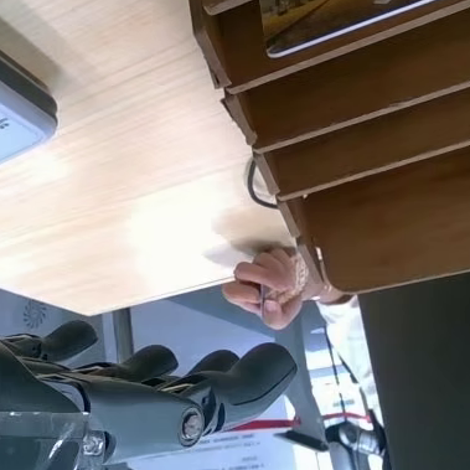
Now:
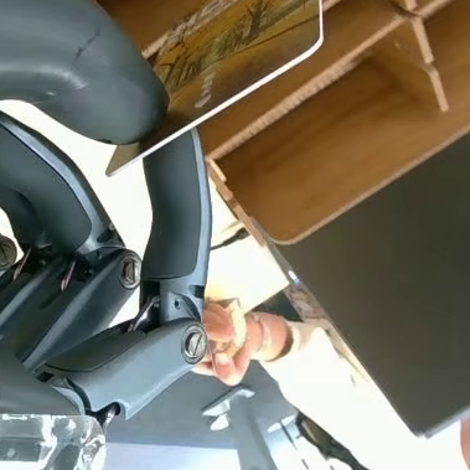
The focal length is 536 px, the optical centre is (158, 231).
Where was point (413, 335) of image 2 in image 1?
[442, 413]
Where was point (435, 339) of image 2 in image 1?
[463, 427]
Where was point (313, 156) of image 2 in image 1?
[409, 208]
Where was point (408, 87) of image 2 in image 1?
out of view
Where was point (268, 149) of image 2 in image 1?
[365, 180]
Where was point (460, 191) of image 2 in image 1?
out of view
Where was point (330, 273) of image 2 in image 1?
[388, 310]
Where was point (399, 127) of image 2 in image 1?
out of view
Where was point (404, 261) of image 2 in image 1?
out of view
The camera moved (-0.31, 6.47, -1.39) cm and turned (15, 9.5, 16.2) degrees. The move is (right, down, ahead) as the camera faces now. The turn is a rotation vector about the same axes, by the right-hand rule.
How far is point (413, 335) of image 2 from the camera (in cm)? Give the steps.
In image 1: (442, 413)
Lens distortion: small
With the camera's turn undone = (442, 413) rotated by (-15, -9.5, -16.2) degrees = (420, 482)
Disparity in y = 482 - 335 = 147 px
Pixels from centre = 482 - 231 = 251 px
Depth = (focal length * move down - pixels from centre * move ahead) / disparity = (536 * 6.47 - 251 * (-1.39)) / 147 = (3467.92 - (-348.89)) / 147 = 3816.81 / 147 = 26.0 cm
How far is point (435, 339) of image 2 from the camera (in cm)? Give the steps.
In image 1: (463, 427)
Lens distortion: small
With the camera's turn undone = (463, 427) rotated by (-15, -9.5, -16.2) degrees = (444, 489)
Disparity in y = 489 - 339 = 150 px
Pixels from centre = 489 - 231 = 258 px
Depth = (focal length * move down - pixels from centre * move ahead) / disparity = (536 * 6.47 - 258 * (-1.39)) / 150 = (3467.92 - (-358.62)) / 150 = 3826.54 / 150 = 25.5 cm
